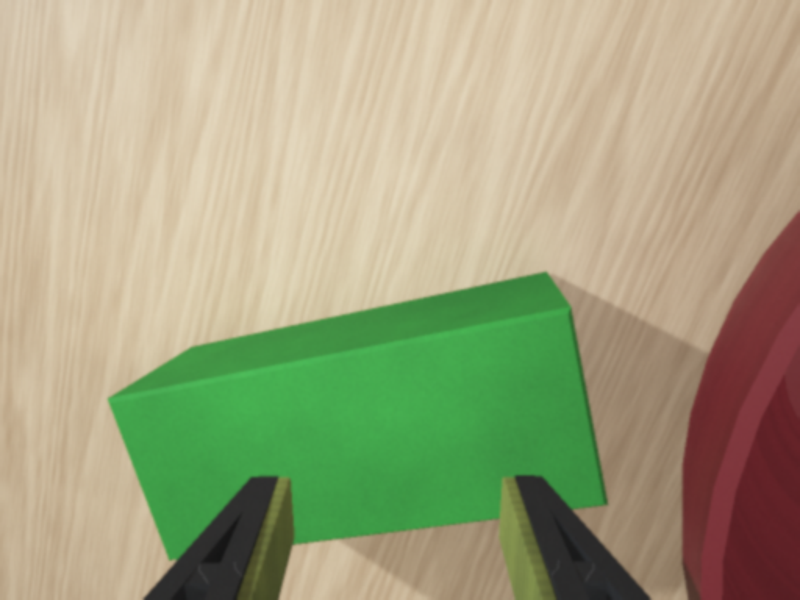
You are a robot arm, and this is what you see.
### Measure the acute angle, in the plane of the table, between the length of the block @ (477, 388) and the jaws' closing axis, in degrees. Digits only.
14

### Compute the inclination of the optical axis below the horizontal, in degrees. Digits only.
74

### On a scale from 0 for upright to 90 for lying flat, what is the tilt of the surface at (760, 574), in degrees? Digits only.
32

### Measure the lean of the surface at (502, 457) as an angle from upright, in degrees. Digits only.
90

